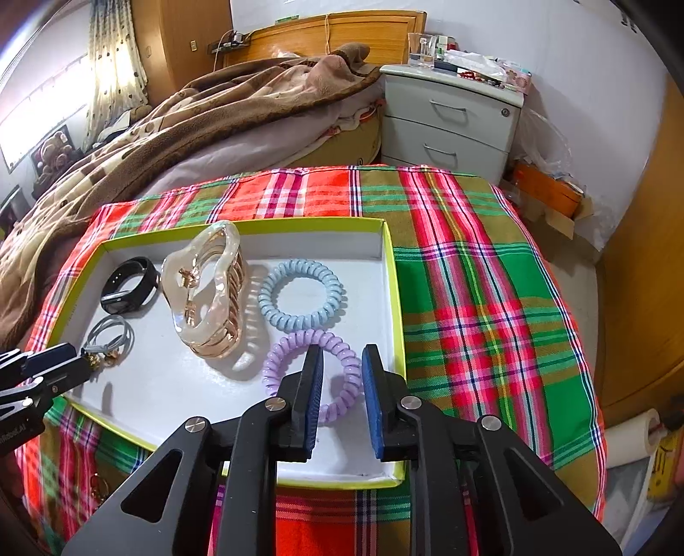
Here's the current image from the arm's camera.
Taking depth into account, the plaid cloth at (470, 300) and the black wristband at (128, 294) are 0.253 m apart.
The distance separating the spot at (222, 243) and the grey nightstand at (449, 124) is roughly 0.699 m.
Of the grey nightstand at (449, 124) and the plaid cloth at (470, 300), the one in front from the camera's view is the plaid cloth.
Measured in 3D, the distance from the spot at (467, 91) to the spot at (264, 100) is 0.506 m.
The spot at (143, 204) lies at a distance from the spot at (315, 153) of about 0.458 m.
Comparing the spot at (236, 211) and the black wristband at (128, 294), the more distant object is the spot at (236, 211).
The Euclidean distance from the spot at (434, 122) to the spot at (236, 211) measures 0.648 m.
